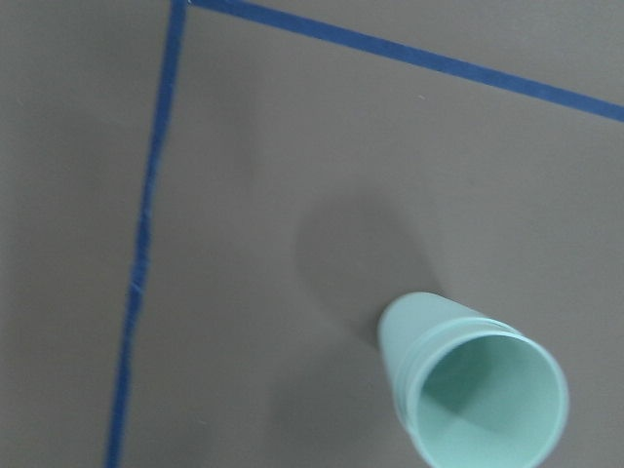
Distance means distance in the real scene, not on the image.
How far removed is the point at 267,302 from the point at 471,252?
0.142 m

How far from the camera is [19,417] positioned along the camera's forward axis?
30.3cm

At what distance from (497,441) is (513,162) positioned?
17.2cm

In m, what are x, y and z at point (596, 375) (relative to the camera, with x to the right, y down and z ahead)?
(0.207, 0.102, 0.329)

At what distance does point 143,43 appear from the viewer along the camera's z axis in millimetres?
272

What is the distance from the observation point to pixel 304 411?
31.6 centimetres

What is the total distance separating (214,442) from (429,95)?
275mm

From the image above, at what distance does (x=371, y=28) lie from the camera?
0.916ft

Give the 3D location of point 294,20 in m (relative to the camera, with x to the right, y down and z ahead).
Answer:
(-0.010, -0.131, 0.275)

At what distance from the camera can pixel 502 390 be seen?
0.262 m

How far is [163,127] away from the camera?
0.919ft

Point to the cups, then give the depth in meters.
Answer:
(483, 395), 0.270 meters

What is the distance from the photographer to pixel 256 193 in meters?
0.291

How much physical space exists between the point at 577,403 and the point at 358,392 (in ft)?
0.539

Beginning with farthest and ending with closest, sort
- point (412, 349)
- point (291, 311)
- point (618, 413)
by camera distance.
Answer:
point (618, 413), point (291, 311), point (412, 349)

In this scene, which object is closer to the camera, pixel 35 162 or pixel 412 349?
pixel 412 349

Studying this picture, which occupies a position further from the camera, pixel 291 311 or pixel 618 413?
pixel 618 413

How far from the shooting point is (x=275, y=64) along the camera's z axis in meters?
0.279
